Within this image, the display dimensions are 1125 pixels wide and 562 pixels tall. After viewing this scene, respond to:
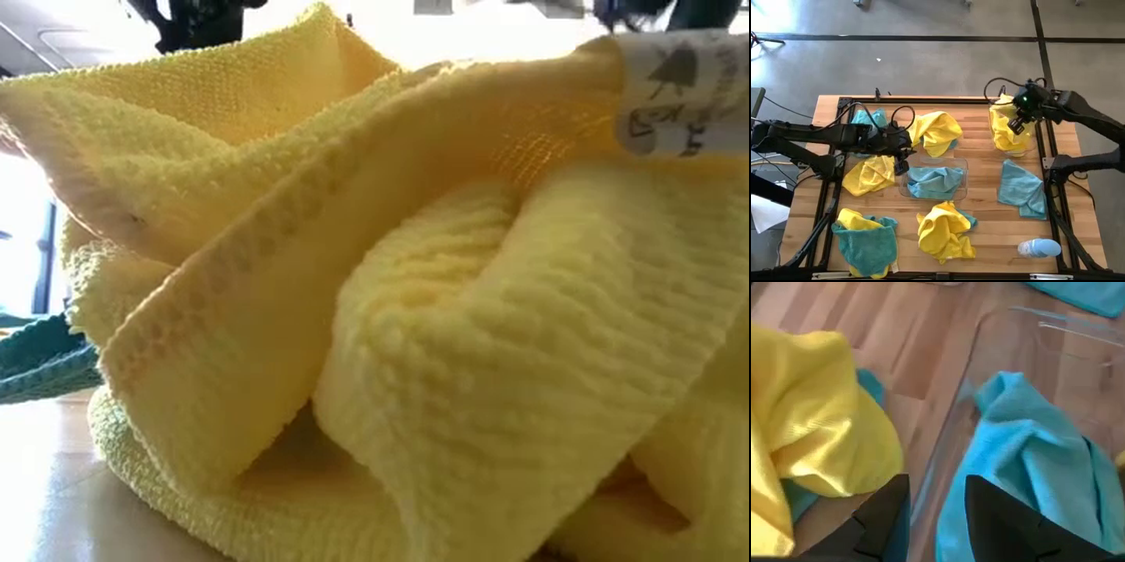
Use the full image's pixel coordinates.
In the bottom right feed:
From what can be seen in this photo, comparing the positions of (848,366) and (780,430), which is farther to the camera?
(848,366)

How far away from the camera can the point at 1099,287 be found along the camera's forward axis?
0.434m

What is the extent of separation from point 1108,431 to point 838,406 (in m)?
0.270

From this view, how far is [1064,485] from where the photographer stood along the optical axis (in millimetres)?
260

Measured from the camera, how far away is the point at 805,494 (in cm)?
28.8

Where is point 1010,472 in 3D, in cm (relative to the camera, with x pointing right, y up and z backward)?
(5.6, -4.0, -26.7)

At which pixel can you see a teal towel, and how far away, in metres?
(1031, 468), 0.265 metres

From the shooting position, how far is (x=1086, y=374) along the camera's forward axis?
1.267ft

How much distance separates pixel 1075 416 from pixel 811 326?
0.322 m

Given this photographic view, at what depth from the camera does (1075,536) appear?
2.65 inches

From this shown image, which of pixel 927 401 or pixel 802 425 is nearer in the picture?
pixel 802 425

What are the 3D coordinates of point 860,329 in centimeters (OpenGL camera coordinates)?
(-9.5, 11.2, -40.4)

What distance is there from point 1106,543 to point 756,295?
18.69 inches

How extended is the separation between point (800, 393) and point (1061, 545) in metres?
0.257

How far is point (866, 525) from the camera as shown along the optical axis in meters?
0.068

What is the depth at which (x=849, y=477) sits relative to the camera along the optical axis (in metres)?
0.264

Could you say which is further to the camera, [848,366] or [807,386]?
[848,366]

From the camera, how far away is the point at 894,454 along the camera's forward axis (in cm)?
31.8
